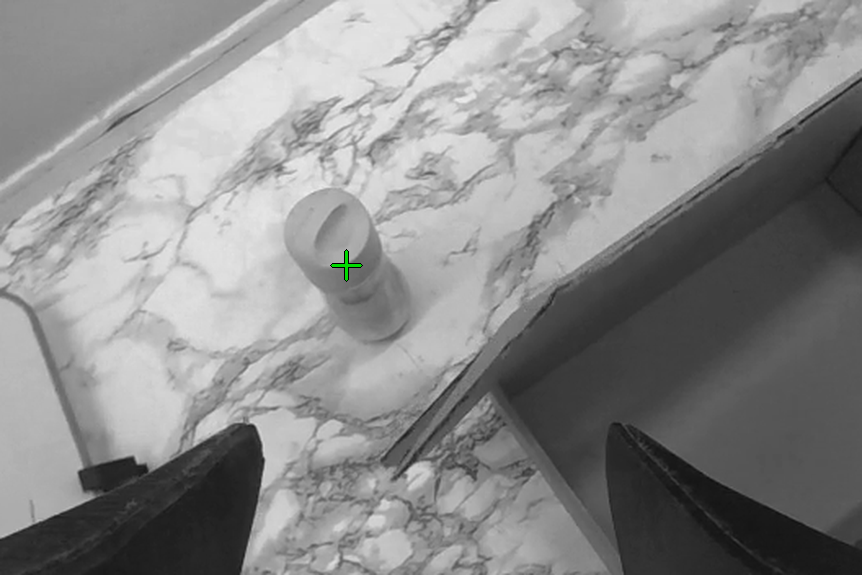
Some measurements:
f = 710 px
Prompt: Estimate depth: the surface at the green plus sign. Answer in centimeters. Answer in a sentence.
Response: The surface at the green plus sign sits about 33.2 cm away.

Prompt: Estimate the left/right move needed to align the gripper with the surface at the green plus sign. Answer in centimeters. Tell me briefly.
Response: From here, 4.7 cm to the left.

